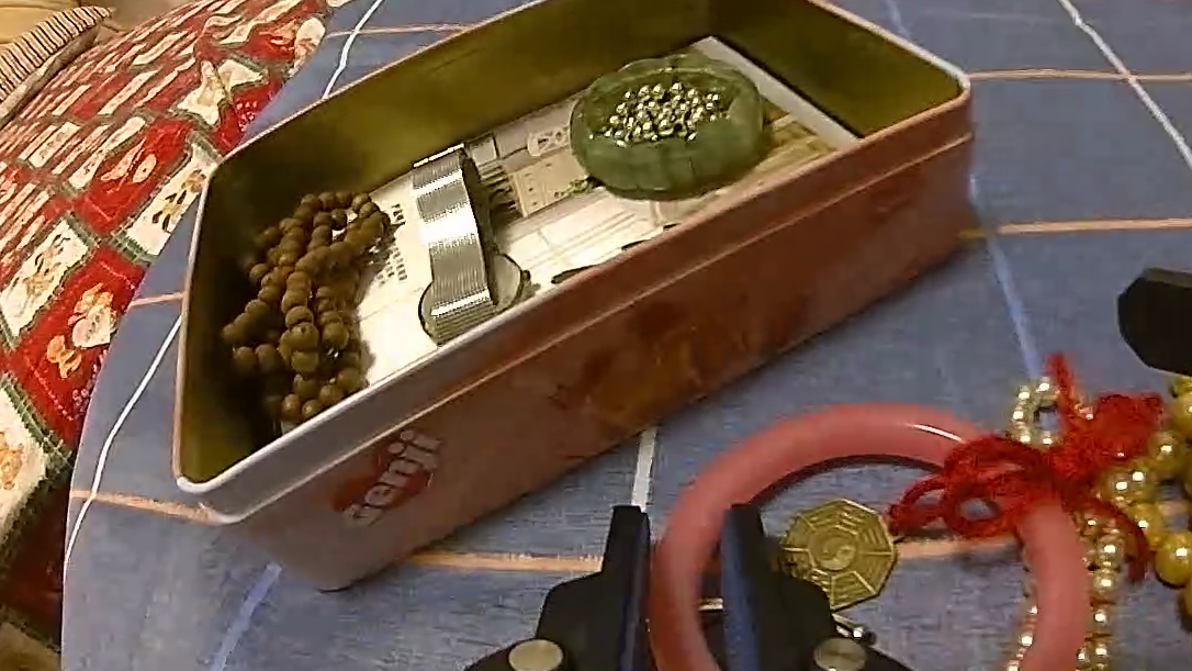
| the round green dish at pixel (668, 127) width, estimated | 6 centimeters |
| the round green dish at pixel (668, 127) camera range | 20 centimeters |
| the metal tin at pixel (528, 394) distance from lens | 13 centimeters |
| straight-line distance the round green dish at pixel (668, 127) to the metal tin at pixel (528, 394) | 11 centimeters |
